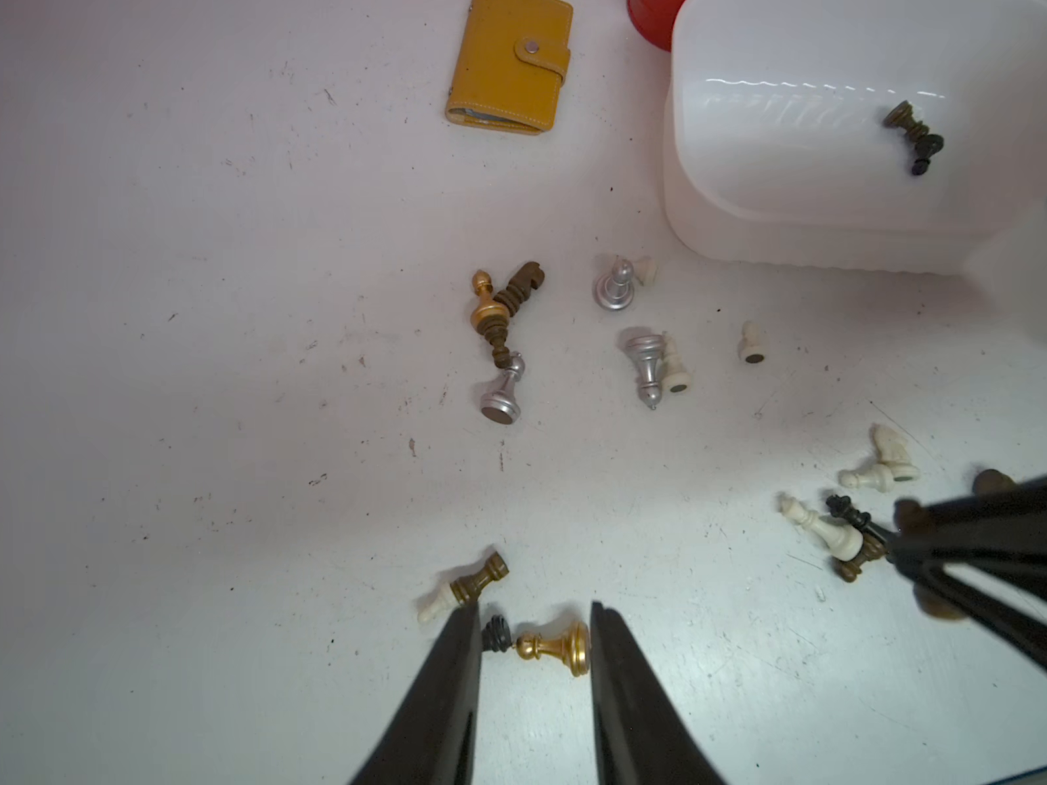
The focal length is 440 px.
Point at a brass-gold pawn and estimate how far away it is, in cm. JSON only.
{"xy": [570, 646], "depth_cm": 23.4}
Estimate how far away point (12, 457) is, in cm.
27.4
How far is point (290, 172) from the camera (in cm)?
31.8
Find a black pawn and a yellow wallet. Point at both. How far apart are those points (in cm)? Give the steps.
Black pawn: pixel (495, 635), depth: about 23.5 cm
Yellow wallet: pixel (512, 53), depth: about 31.9 cm
Gap in the image plane: about 35.1 cm
Depth gap = 31.9 - 23.5 = 8.4 cm
Straight-line distance = sqrt(gap in the image plane^2 + depth gap^2) = sqrt(35.1^2 + 8.4^2) = 36.1 cm
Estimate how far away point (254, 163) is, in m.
0.320
